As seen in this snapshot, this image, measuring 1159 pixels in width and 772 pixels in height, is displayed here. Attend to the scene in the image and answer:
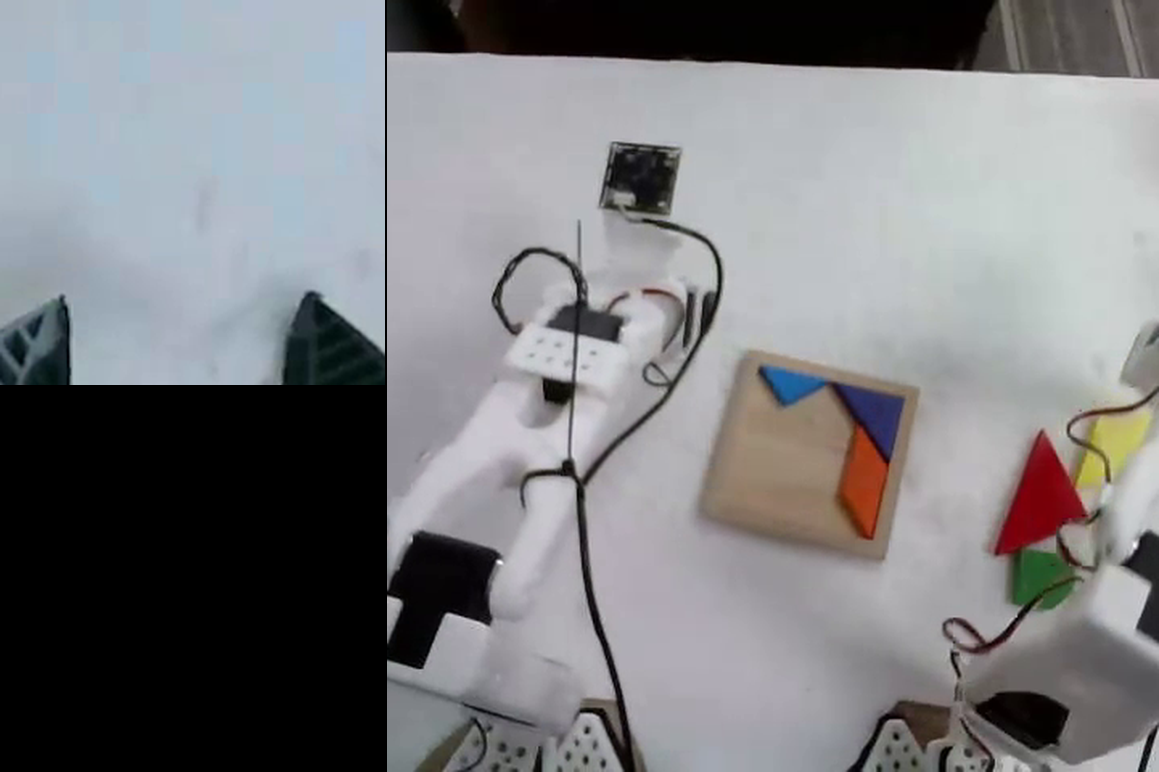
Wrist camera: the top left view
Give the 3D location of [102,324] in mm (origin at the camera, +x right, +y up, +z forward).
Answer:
(-17, -26, 169)

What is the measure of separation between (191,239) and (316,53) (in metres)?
0.048

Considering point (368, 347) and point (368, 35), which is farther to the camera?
point (368, 35)

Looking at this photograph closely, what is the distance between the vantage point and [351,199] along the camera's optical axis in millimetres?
181

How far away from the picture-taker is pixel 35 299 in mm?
168

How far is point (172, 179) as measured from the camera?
0.177 m

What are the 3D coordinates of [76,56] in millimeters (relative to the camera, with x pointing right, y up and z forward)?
(-24, 28, 179)

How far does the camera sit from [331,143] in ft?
0.599

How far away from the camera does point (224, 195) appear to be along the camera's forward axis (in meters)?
0.177

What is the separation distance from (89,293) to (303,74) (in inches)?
2.52

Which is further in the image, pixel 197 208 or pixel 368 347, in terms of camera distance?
pixel 197 208

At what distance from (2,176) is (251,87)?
0.055 metres

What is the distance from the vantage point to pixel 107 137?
177 mm

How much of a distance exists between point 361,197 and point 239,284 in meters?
0.031

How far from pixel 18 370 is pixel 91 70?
8.5 centimetres

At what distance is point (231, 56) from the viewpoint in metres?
0.184

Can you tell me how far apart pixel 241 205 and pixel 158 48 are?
0.122ft

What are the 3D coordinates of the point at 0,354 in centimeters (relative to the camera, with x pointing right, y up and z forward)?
(-2.5, -2.1, 11.1)

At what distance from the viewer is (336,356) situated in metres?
0.117

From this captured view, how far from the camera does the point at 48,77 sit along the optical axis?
0.178 metres
